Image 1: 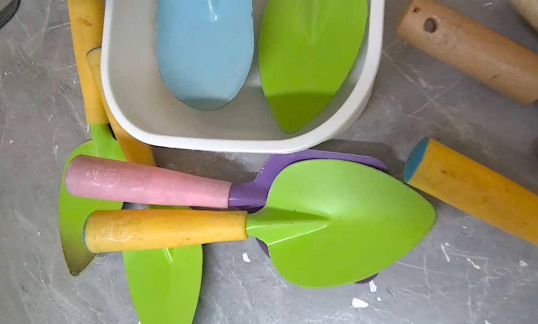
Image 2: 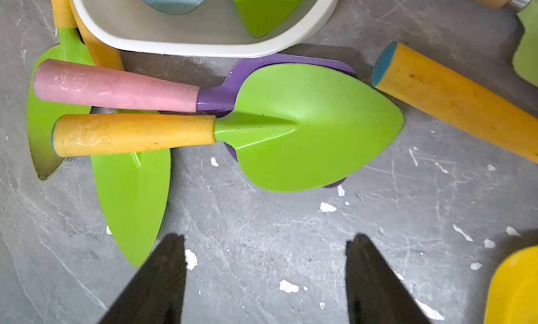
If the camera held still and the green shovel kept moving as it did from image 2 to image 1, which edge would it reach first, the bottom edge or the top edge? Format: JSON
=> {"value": "the bottom edge"}
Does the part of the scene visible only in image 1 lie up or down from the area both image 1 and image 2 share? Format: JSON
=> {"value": "up"}
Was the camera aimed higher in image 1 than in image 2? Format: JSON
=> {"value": "yes"}
